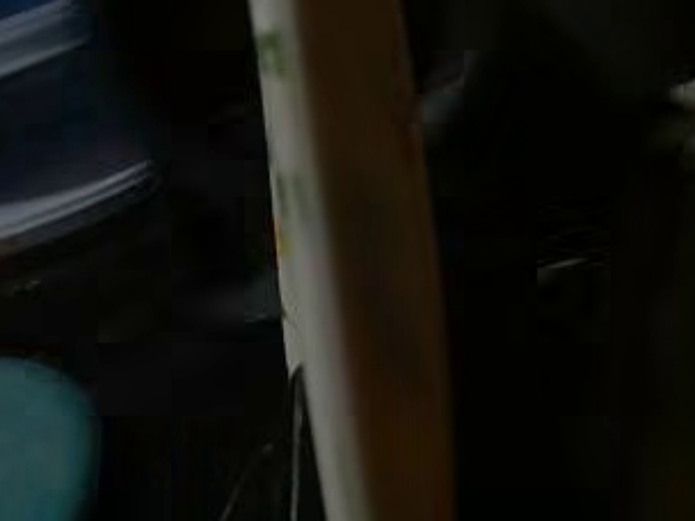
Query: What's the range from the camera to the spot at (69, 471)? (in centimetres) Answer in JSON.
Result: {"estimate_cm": 27.0}
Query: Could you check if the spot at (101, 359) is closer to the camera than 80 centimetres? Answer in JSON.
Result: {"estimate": true}
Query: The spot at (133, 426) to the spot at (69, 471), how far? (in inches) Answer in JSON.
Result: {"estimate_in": 1.9}
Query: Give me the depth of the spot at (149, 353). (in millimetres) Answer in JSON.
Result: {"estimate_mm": 360}
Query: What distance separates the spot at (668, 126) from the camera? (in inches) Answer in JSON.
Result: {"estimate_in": 15.9}
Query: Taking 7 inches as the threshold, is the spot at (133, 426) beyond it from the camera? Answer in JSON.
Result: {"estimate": true}
